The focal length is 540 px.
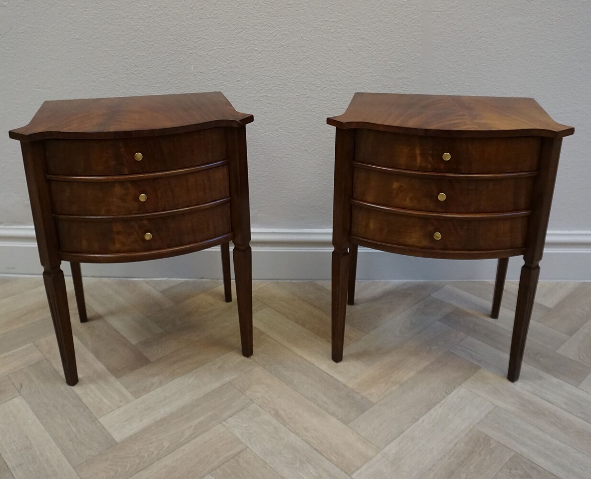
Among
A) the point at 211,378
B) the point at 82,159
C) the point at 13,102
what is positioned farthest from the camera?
the point at 13,102

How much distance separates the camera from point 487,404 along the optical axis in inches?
54.9

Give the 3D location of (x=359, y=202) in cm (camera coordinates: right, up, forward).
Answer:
(16, 9, 135)

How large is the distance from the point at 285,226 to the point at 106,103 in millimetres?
774

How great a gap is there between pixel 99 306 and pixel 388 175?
1.12 m

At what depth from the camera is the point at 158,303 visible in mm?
1875

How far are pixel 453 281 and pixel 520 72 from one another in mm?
746

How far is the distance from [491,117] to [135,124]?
822mm

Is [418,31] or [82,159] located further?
[418,31]

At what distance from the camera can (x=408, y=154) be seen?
125cm

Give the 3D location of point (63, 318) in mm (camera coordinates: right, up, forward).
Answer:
(-593, -201, 1394)

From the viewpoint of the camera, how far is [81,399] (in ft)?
4.66

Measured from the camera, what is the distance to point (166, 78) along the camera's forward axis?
69.1 inches

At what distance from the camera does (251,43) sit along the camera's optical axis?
5.61 ft

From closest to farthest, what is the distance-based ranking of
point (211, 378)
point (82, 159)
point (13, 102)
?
1. point (82, 159)
2. point (211, 378)
3. point (13, 102)

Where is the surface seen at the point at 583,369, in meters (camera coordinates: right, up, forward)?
(0.81, -0.36, 1.52)

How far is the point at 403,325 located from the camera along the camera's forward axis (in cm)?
174

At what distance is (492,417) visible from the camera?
1.35m

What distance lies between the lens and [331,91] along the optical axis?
1758 mm

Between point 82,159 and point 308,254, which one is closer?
point 82,159

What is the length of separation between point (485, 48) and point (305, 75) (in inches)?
22.1

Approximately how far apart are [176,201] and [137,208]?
9 cm
